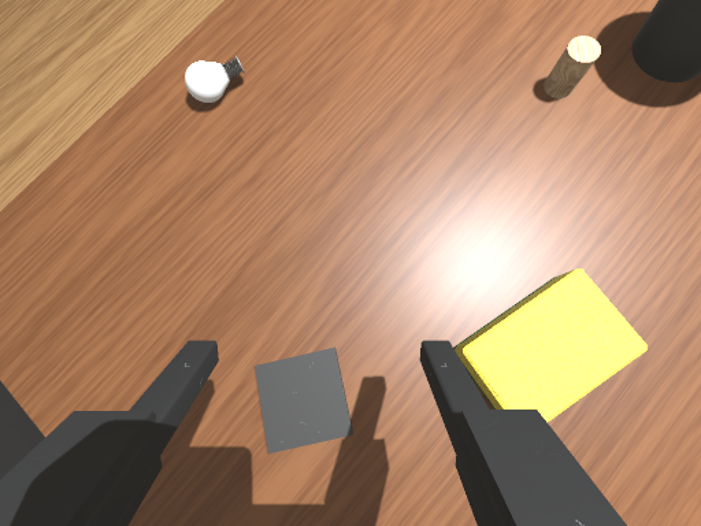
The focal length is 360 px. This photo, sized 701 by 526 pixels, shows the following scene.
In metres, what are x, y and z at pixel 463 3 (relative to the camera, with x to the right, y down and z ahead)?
(0.094, -0.216, 0.302)

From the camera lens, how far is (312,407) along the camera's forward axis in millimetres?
238

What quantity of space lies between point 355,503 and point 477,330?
0.134 m

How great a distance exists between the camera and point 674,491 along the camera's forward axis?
216 mm

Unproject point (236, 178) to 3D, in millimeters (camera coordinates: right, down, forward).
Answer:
(-89, -66, 282)

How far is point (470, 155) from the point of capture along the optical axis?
0.272 m

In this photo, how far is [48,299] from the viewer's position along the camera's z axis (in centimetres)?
27.2

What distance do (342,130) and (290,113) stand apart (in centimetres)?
4.6

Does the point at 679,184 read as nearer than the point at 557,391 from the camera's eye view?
No

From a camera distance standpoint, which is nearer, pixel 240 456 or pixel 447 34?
pixel 240 456

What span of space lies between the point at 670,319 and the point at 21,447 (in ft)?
1.691

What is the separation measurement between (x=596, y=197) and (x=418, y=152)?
0.427 ft

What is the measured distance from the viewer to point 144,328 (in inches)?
10.31

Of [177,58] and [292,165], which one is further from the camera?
[177,58]

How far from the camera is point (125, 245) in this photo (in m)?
0.277

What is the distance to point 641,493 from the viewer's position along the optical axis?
217 millimetres

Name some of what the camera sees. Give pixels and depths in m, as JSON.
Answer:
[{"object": "bulb", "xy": [210, 78], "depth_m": 0.275}, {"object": "sponge", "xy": [551, 347], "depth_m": 0.208}, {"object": "tile", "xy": [303, 400], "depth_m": 0.239}, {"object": "cylinder", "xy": [571, 66], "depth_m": 0.248}]

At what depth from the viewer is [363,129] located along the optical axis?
0.284 m
